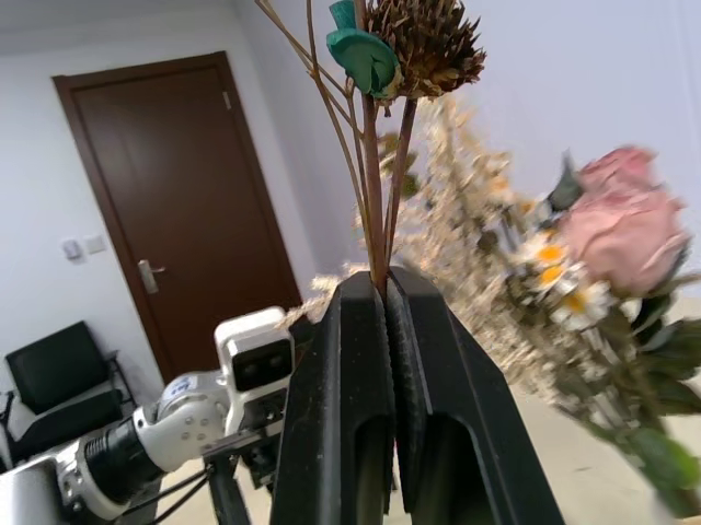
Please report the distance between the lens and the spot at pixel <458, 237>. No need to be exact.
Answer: The spot at pixel <458, 237> sits about 24 cm away.
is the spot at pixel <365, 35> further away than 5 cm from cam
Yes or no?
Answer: Yes
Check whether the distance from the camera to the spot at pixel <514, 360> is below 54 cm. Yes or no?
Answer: Yes
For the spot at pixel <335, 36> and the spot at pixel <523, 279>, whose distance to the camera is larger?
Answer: The spot at pixel <523, 279> is more distant.
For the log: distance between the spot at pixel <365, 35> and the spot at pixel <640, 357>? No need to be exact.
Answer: It comes to 22 cm.
